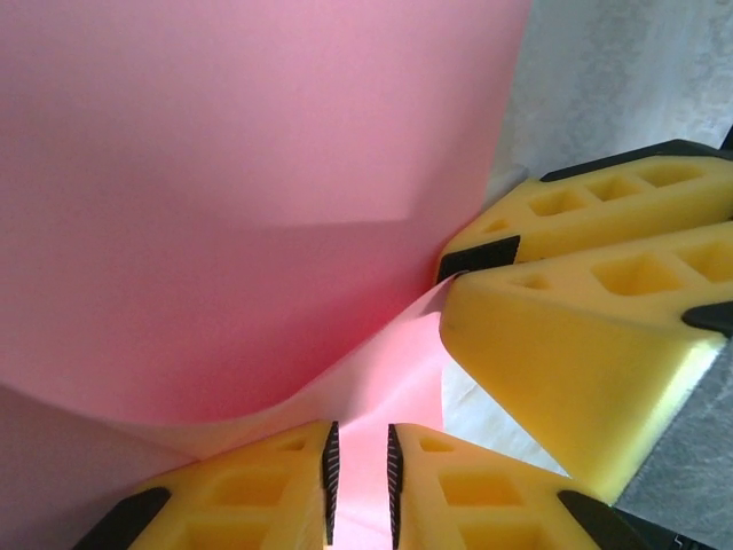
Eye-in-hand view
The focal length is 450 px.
(1) distance camera the spot at (212, 465)
Answer in inches. Reply in plain English.
Solution: It's 2.8 inches away.
(2) How far into the scene is the spot at (577, 311), counting from the camera? Answer in inches. Reply in plain English.
Solution: Around 2.6 inches.
(3) the spot at (428, 348) further than 9 inches from cam
Reply YES or NO.
Solution: NO
(4) camera to the spot at (368, 300) longer than camera to the spot at (102, 528)? Reply YES or NO.
Solution: YES
(5) How far from the camera would you say the spot at (575, 462) is? Answer in inches. Reply in plain English.
Solution: Estimated at 2.9 inches.
